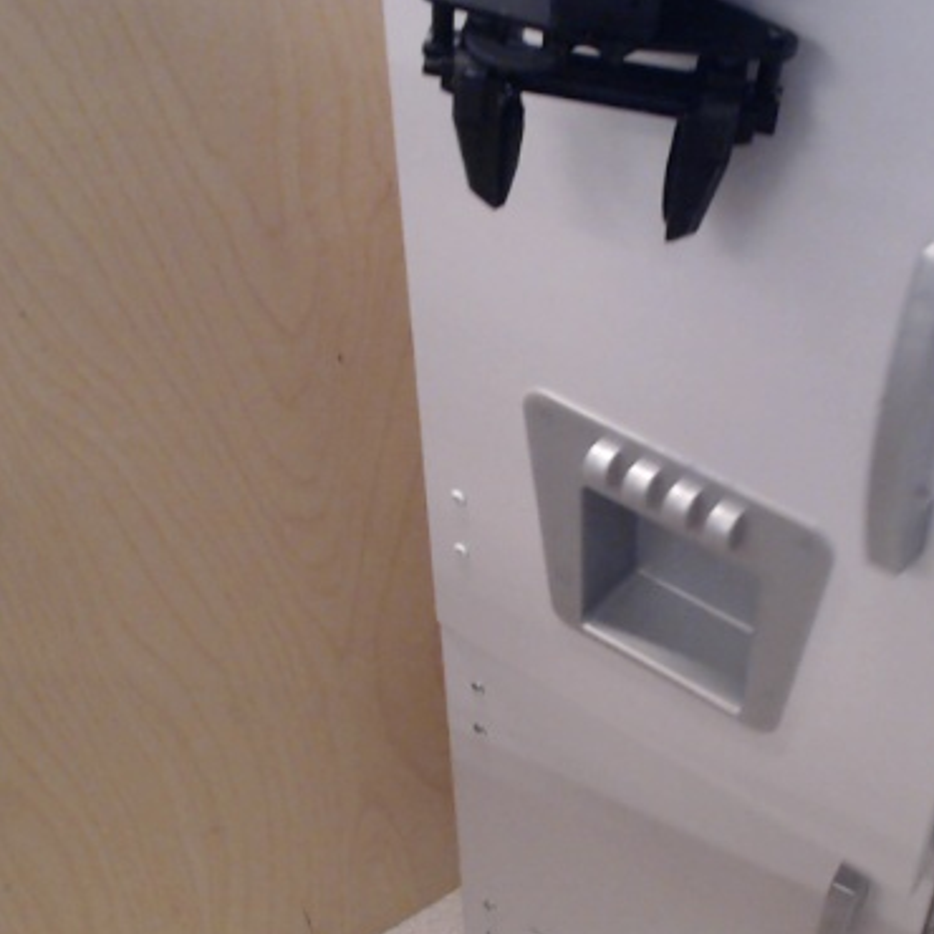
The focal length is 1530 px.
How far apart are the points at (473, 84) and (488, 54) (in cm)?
0.9
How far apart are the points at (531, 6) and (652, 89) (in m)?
0.040
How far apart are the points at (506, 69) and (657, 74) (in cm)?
4.2
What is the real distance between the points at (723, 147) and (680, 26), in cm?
3.4
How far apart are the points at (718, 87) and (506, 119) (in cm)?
6.4
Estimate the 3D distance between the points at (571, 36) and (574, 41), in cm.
0.2
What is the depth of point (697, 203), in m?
0.445
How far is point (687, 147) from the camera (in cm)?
42.8
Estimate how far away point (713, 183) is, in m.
0.438
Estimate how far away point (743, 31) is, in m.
0.413
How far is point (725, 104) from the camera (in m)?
0.418
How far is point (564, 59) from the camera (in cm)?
42.9
